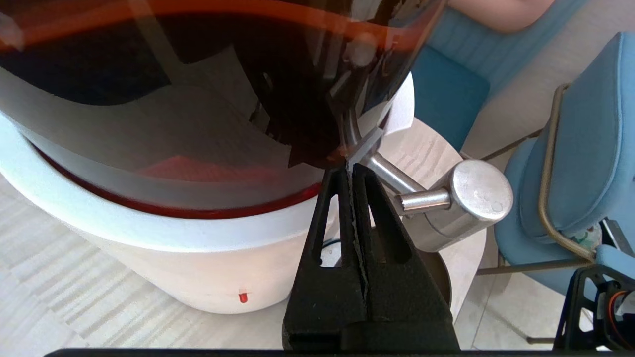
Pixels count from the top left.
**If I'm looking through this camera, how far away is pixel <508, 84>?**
Approximately 1036 millimetres.

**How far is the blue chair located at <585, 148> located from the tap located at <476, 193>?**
Approximately 711 millimetres.

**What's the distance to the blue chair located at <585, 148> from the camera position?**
The blue chair located at <585, 148> sits about 640 millimetres away.

